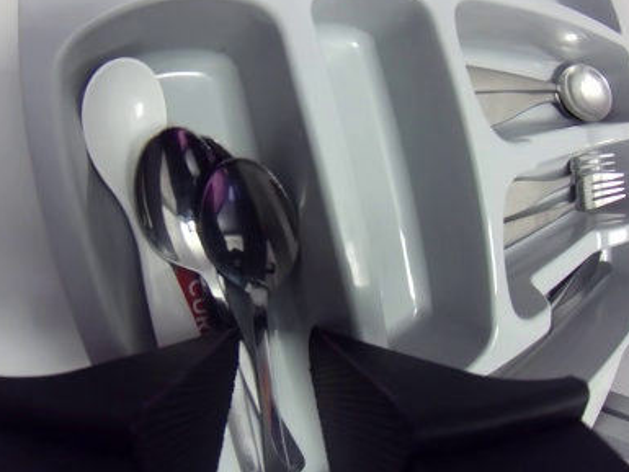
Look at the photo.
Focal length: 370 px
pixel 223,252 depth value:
0.10 meters
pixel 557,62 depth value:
0.20 meters
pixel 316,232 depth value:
0.10 meters
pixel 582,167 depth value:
0.21 meters
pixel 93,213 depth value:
0.08 meters
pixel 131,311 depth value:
0.09 meters
